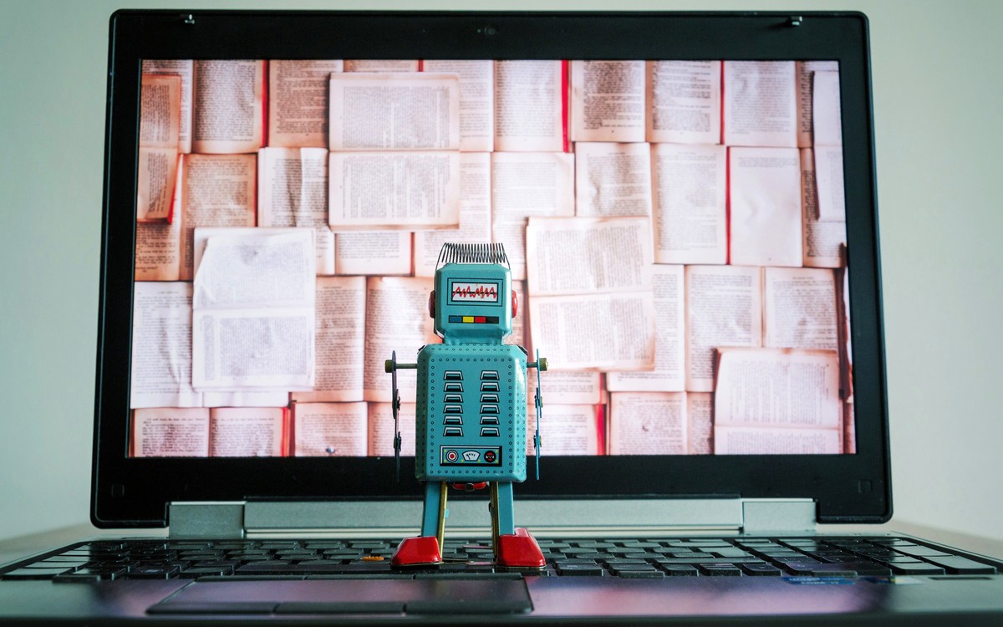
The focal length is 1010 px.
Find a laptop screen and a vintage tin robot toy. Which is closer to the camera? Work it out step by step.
Laptop screen: pixel (528, 162), depth ≈ 47.9 cm
Vintage tin robot toy: pixel (470, 403), depth ≈ 38.2 cm
Comparison: 38.2 < 47.9
Closer: vintage tin robot toy
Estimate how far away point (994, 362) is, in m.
0.56
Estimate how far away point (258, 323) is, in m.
0.47
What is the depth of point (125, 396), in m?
0.46
